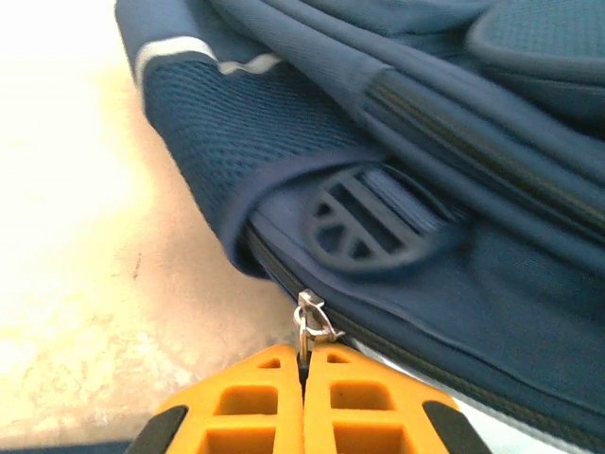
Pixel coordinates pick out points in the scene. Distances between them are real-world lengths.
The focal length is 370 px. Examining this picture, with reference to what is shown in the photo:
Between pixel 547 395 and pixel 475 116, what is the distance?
0.195 feet

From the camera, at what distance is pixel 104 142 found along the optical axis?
19.3 centimetres

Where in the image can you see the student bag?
(425, 170)

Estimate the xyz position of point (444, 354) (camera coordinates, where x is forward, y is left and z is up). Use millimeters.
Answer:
(74, -30, -26)

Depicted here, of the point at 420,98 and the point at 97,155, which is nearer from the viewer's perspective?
the point at 420,98

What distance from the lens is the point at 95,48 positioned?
212mm

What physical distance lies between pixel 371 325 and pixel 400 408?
0.022 meters

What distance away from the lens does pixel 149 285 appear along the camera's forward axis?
173 mm

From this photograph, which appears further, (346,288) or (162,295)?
(162,295)

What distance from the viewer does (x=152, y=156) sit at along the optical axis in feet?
0.646

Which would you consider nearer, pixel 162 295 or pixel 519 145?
pixel 519 145

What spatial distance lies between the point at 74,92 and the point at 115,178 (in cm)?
5.7

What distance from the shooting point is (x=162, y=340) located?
16.6 cm

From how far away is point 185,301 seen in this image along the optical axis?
0.573 ft

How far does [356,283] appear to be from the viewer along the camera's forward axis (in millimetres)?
86

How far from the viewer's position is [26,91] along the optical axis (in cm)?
19.1

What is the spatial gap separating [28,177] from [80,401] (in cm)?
10.7

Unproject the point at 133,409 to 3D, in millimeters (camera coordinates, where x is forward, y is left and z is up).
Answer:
(153, 69, -77)
